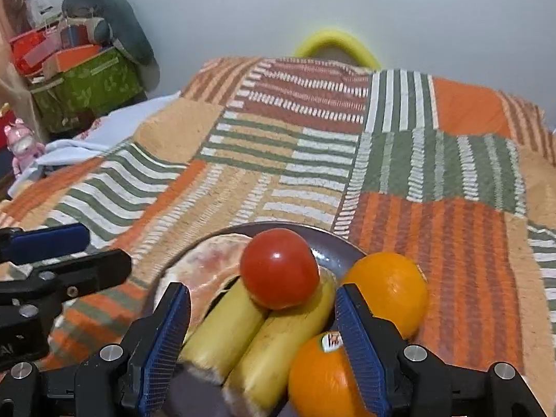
In this image, the depth of the plate is roughly 252 mm.
The tomato measures 46 mm across.
